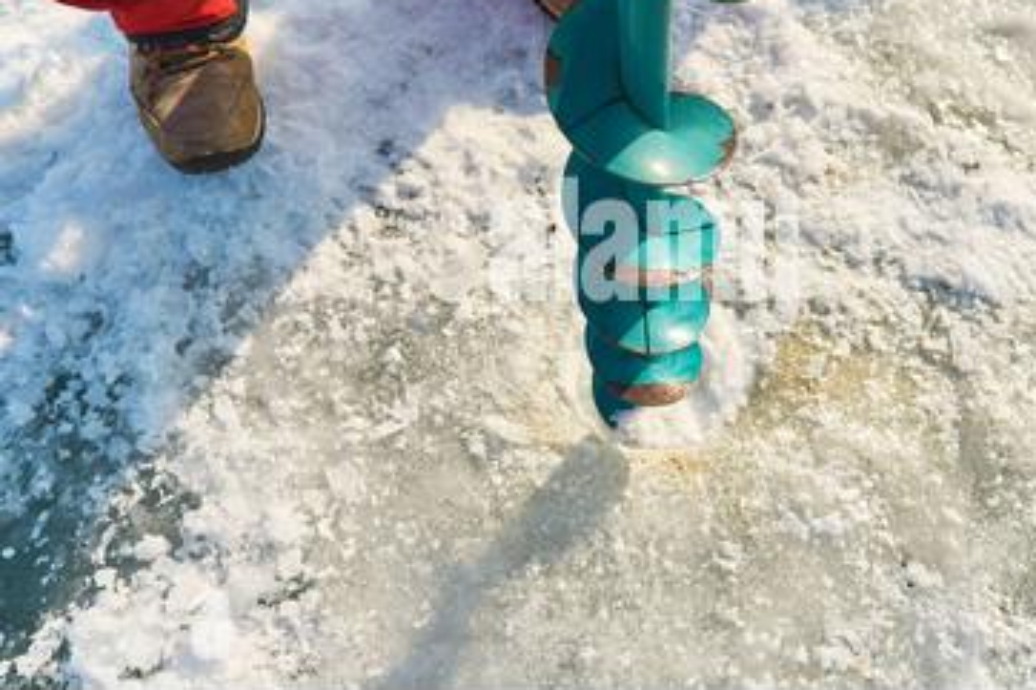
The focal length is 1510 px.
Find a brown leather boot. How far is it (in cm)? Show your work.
Location: (198, 104)
Endpoints: (144, 47), (250, 156)
Apparent size = √((250 − 144)² + (156 − 47)²) = 152 px
Physical size ≈ 13.7 cm
Depth = focal length × physical size ÷ apparent size = 1510 × 13.7 ÷ 152 = 136.1 cm
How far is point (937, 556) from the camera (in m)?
1.205
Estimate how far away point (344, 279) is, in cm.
132.5
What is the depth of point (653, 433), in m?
1.262
